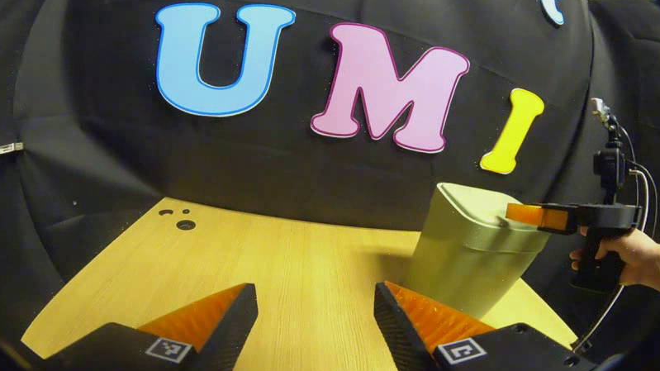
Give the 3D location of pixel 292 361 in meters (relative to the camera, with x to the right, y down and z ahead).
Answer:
(-0.053, 0.325, 0.335)

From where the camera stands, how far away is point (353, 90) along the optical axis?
1.800 feet

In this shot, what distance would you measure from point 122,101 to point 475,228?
80.5cm

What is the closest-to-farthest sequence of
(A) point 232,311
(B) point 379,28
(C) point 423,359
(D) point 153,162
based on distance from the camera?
(C) point 423,359, (A) point 232,311, (B) point 379,28, (D) point 153,162

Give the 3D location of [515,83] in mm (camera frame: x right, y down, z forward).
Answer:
(540, -314, 563)

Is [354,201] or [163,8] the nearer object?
[163,8]

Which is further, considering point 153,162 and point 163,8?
point 153,162

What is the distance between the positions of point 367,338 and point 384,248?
341 mm

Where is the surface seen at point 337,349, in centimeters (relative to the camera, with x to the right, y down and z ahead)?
(1.9, 32.3, 37.7)

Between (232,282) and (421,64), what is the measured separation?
0.686m

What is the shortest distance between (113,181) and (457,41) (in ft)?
3.398

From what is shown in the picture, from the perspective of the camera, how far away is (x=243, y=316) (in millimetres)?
122

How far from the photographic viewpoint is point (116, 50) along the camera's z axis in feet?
1.334

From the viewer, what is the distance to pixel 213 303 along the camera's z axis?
11.8 cm

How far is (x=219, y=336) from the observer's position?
88 mm

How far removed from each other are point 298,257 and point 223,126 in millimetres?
397

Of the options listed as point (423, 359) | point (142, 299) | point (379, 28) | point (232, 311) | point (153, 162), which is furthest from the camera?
point (153, 162)

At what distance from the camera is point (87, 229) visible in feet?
1.858

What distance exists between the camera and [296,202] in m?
0.717

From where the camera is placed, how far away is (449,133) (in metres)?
0.618

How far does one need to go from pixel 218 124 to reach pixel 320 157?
25.9 cm

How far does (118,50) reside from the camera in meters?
0.408

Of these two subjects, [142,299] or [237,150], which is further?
[237,150]
